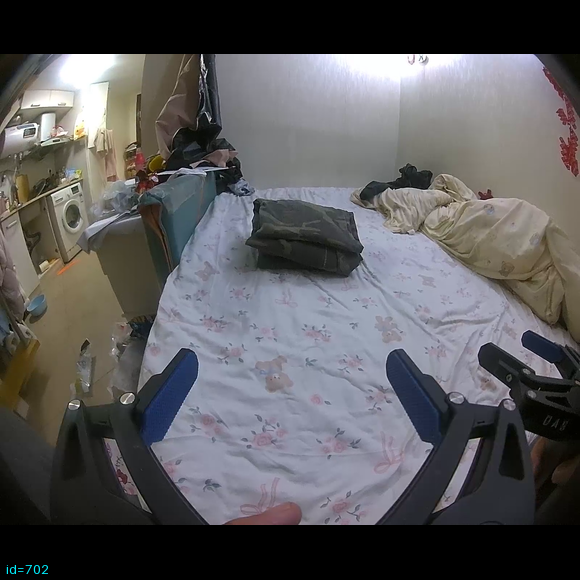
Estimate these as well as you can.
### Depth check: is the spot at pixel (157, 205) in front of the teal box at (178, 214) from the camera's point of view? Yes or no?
yes

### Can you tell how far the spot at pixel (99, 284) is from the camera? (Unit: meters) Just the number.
1.192

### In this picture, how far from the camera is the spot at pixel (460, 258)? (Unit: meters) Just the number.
0.650

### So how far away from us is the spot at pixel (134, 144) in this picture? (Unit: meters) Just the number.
2.149

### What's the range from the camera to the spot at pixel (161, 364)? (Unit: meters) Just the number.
0.290

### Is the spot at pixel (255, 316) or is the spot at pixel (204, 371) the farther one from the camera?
spot at pixel (255, 316)

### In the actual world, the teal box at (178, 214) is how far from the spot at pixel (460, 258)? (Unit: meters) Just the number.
0.937

